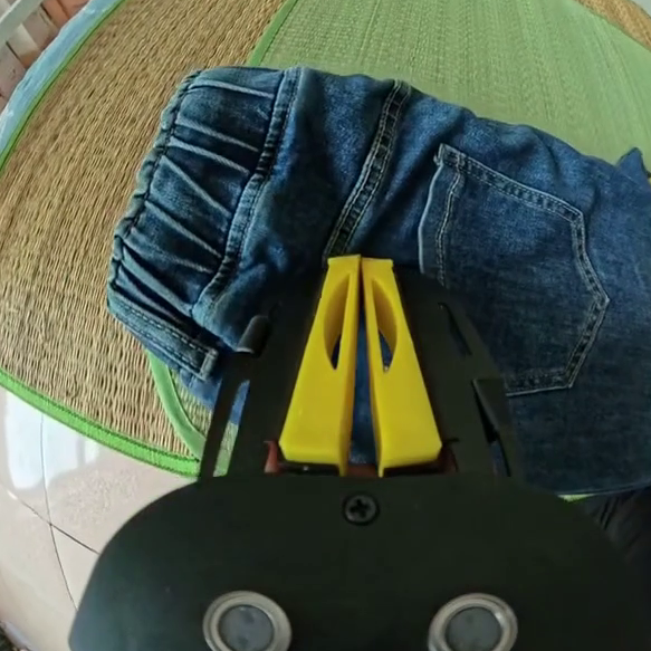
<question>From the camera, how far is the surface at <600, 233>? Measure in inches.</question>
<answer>10 inches</answer>
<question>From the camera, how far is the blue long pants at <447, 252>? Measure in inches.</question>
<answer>10 inches</answer>
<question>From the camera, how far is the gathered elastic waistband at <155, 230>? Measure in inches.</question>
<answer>9 inches</answer>
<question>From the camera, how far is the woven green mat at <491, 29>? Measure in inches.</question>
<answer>13 inches</answer>
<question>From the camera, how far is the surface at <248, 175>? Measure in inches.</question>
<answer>9 inches</answer>
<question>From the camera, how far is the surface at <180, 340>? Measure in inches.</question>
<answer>9 inches</answer>
